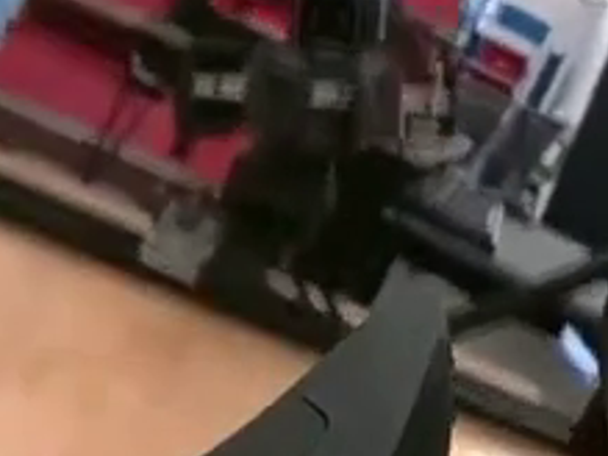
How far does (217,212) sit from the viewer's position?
801 mm

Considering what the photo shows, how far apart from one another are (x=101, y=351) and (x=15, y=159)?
0.340m

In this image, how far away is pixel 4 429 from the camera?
50.3 cm

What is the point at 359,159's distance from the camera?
3.975 feet

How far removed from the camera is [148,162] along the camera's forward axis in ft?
8.340

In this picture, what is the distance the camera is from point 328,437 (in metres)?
0.067

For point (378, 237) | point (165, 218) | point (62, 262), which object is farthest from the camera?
point (378, 237)

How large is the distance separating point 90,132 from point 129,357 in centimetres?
195.7

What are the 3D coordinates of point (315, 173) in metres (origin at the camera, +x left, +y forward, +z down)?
(-0.011, 0.755, -0.046)

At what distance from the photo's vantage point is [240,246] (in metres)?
0.790

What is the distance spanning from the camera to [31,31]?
2.551m

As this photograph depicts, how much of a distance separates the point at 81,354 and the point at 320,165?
24.8cm

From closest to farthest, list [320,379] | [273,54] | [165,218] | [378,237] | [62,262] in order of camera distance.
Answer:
[320,379], [273,54], [62,262], [165,218], [378,237]

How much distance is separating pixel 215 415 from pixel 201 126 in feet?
0.627

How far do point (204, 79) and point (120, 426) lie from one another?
225 mm

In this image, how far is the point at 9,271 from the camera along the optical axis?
684 millimetres

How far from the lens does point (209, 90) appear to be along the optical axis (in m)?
0.612

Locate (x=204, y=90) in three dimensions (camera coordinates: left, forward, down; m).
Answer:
(0.065, 0.612, -0.092)

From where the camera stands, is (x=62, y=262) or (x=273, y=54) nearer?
(x=273, y=54)

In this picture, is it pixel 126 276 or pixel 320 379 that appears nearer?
pixel 320 379

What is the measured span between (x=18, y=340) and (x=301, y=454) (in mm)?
560

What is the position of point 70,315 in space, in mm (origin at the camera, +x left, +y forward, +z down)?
(157, 658, 59)

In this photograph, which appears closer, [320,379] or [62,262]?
[320,379]
